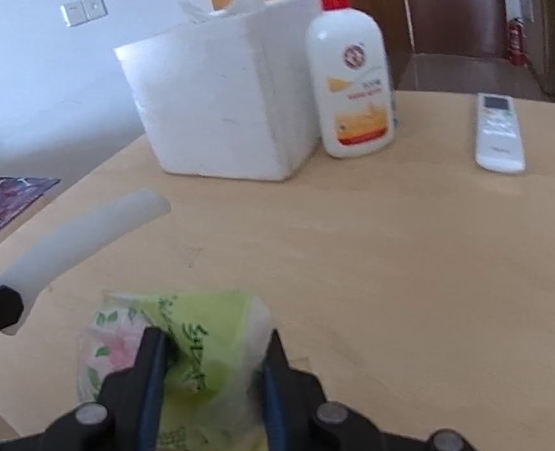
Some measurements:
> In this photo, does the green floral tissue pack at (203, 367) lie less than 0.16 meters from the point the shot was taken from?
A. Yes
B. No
A
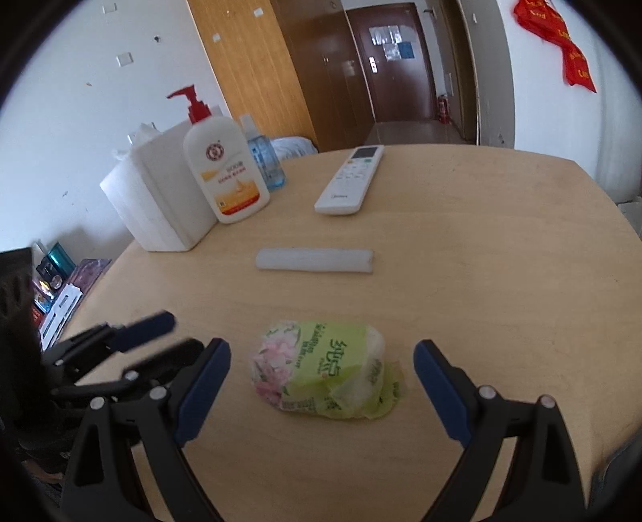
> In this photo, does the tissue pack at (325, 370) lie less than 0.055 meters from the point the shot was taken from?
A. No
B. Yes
A
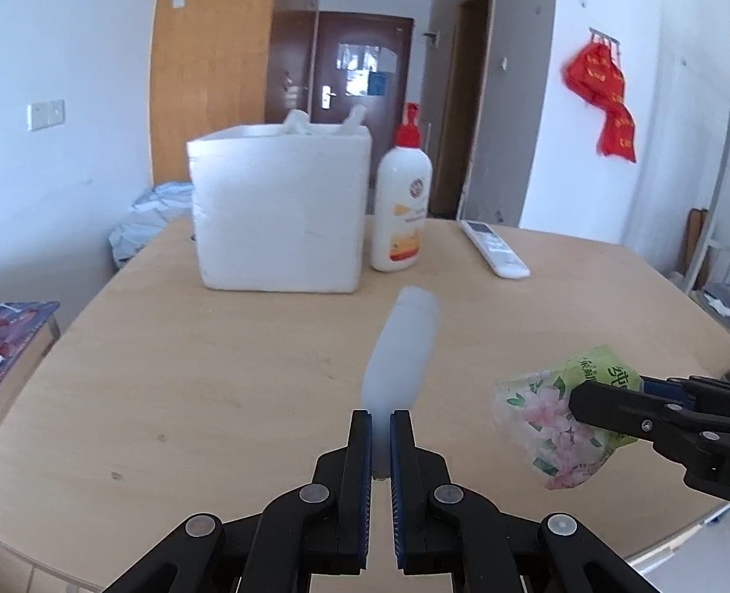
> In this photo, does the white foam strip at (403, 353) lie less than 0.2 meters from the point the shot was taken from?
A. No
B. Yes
B
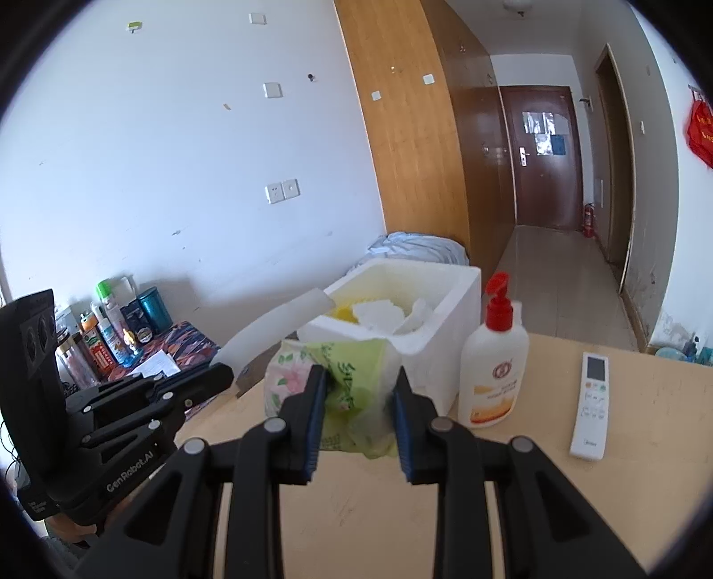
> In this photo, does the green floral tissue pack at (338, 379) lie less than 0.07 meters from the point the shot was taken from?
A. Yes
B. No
B
